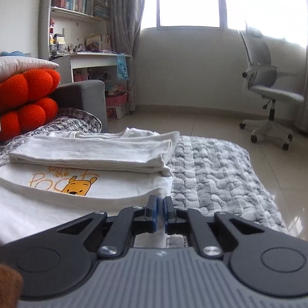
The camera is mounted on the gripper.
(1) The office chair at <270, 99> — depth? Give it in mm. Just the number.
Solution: 1257
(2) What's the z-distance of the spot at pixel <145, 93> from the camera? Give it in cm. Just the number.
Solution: 215.4
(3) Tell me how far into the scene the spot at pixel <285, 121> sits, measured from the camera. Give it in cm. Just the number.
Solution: 174.0
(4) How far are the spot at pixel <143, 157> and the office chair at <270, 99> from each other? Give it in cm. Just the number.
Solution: 150.8
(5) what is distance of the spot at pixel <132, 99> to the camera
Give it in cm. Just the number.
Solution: 211.1
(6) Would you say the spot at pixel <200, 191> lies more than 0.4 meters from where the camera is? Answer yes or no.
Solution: No
